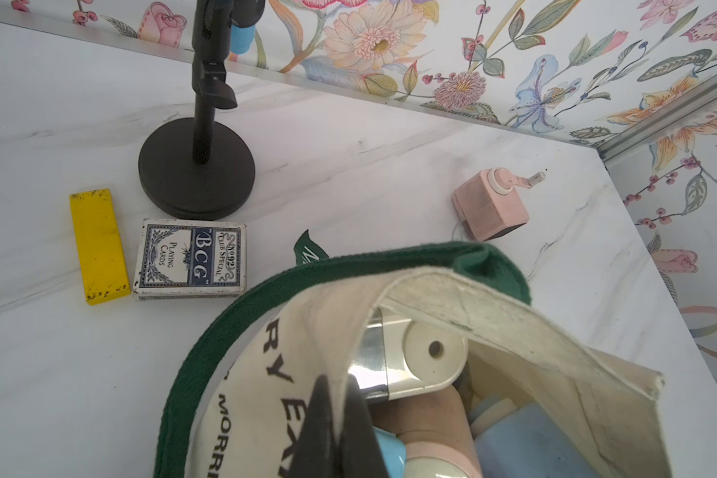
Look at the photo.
Q1. Does the microphone stand seen at (197, 171) have to shift right or left so it's in the horizontal middle of the photo?
A1. right

Q2. In which direction, left or right, would the yellow bar need to slide to be horizontally centred in this wrist-camera image?
A2. right

Q3. In the image, to move the microphone stand seen at (197, 171) to the yellow bar, is the direction down or up?
A3. down

Q4. Could you work out how the yellow bar seen at (97, 246) must move to reach the card deck seen at (190, 261), in terms of the camera's left/right, up/down and forward/back? I need it in millimeters.
A4. 70 to the right; 14 down; 17 forward

